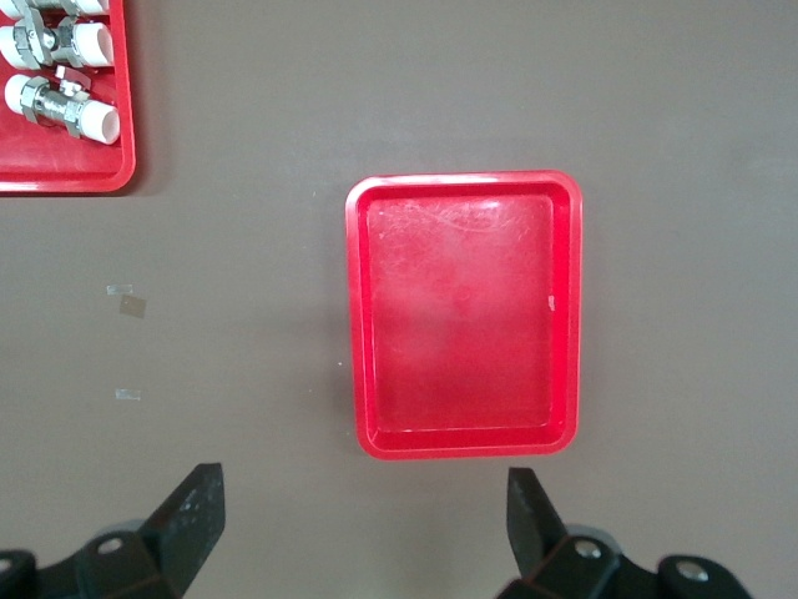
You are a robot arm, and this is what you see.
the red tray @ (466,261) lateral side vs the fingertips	Right
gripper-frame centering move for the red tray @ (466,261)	Right: 9.2 centimetres and up: 5.9 centimetres
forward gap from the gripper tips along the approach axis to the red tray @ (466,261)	42.2 centimetres
